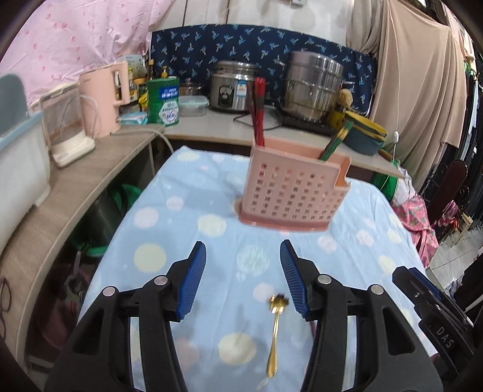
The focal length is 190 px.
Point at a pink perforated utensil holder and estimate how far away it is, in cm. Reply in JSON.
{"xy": [292, 191], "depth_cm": 28.5}
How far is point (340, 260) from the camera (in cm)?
28.8
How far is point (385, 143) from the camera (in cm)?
96.3
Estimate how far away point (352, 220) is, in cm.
37.8
